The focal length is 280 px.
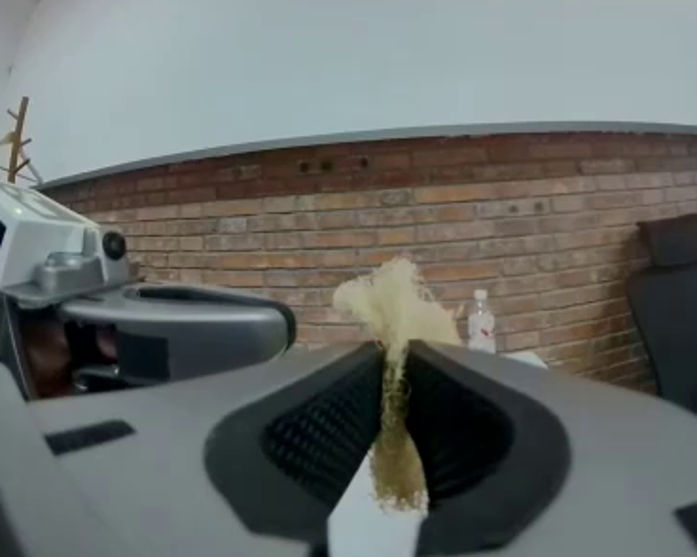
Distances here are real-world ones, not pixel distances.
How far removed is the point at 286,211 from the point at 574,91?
949 mm

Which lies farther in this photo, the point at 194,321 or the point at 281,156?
the point at 281,156

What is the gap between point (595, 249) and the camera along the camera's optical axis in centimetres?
71.0

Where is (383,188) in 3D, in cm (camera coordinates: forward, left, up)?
(82.2, -10.3, 26.7)

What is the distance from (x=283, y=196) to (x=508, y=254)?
0.730m

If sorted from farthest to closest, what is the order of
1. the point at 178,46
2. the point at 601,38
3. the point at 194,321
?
the point at 178,46 → the point at 601,38 → the point at 194,321

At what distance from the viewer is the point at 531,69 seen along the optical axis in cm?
54.0

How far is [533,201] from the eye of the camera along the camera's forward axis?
73.1 centimetres

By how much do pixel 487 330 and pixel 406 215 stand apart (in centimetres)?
40.1

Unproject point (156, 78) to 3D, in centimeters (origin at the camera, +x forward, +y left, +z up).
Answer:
(75.8, 70.4, 63.7)

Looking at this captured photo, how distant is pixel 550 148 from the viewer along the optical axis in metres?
0.687

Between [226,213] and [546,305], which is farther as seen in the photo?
[226,213]

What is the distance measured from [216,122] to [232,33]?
0.310 metres

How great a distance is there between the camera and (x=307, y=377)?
0.089 metres

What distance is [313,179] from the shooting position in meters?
0.864

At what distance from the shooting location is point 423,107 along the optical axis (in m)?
0.625

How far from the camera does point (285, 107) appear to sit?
69.5cm

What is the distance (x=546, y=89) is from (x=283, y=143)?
0.765 m

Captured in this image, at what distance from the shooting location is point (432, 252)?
32.37 inches

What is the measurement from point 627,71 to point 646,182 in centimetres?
39.3

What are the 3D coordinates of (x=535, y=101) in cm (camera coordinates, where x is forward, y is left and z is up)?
(55.7, -49.5, 45.1)

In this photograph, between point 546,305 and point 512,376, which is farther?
point 546,305

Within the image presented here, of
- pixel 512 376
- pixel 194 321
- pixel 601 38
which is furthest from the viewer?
pixel 601 38
